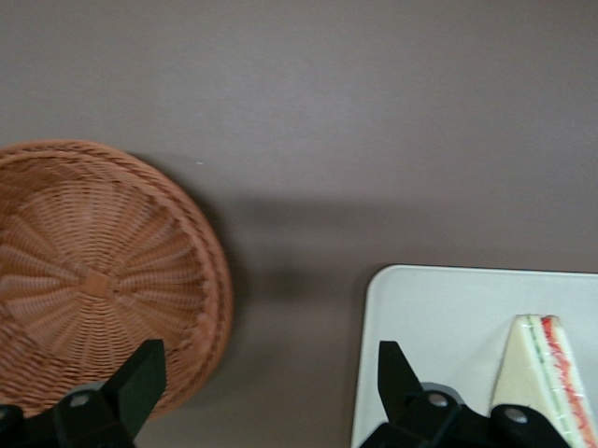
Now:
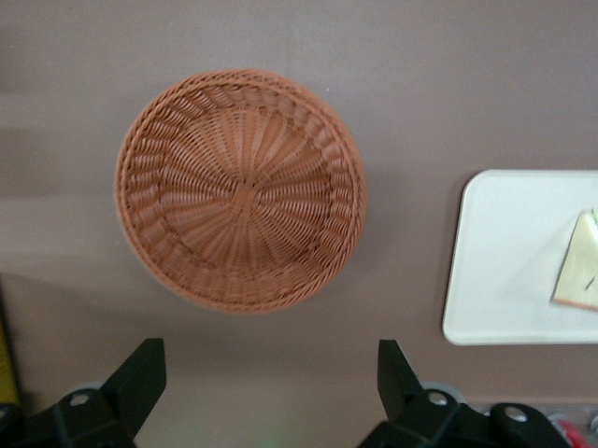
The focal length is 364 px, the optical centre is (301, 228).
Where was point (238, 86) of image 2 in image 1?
[71, 159]
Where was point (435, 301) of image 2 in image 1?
[343, 416]
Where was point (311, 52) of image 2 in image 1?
[179, 121]
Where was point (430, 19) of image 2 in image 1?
[318, 89]
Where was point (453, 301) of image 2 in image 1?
[364, 417]
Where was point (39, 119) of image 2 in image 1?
out of view
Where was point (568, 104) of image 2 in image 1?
[489, 191]
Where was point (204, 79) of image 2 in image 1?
[27, 150]
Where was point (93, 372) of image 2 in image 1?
out of view
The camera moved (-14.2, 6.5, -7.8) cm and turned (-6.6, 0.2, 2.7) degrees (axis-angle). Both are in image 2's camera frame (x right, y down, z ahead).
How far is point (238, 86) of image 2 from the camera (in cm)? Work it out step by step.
In image 1: (71, 159)
Lens distortion: small
With the camera's turn undone = (71, 159) rotated by (6.6, -0.2, -2.7) degrees = (59, 126)
Shift in x = 59 − 238 = -179 px
Pixels from centre = 59 − 301 = -242 px
Depth = (focal length × move right − pixels from centre × move ahead) ÷ shift = (364 × (-14.2) − (-242) × (-7.8)) ÷ (-179) = (-5168.8 − 1887.6) ÷ (-179) = -7056.4 ÷ (-179) = 39.4 cm
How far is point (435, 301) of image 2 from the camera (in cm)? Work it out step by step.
In image 1: (343, 416)
Lens distortion: small
With the camera's turn undone = (343, 416) rotated by (6.6, -0.2, -2.7) degrees = (347, 364)
Shift in x = 347 − 435 = -88 px
Pixels from centre = 347 − 301 = 46 px
Depth = (focal length × move right − pixels from centre × move ahead) ÷ shift = (364 × (-14.2) − 46 × (-7.8)) ÷ (-88) = (-5168.8 − (-358.8)) ÷ (-88) = -4810 ÷ (-88) = 54.7 cm
